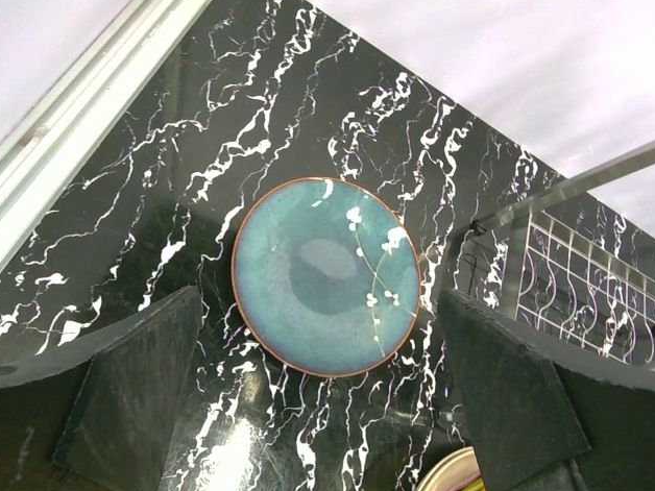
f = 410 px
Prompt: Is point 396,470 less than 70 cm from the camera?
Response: yes

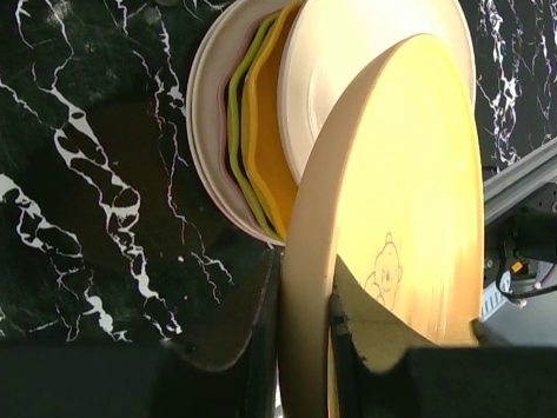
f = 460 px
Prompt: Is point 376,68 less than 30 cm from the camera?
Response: yes

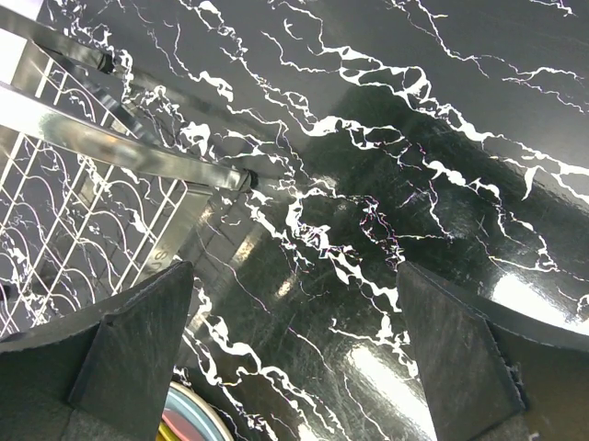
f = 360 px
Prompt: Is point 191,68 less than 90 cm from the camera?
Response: yes

